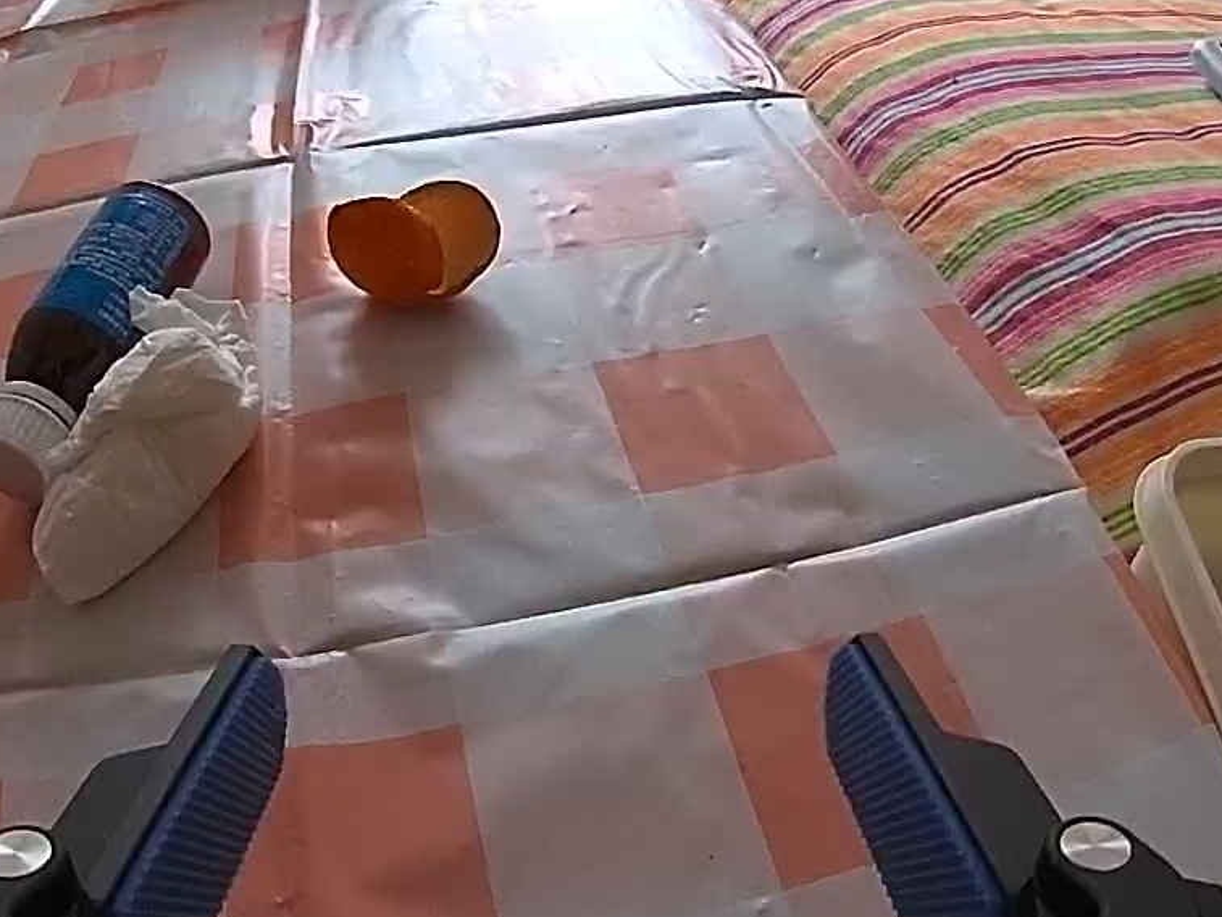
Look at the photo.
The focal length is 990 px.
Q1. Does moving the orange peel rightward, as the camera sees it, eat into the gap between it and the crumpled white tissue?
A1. no

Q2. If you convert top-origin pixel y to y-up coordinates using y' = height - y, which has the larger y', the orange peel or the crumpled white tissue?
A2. the orange peel

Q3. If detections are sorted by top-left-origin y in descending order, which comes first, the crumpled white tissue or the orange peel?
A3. the crumpled white tissue

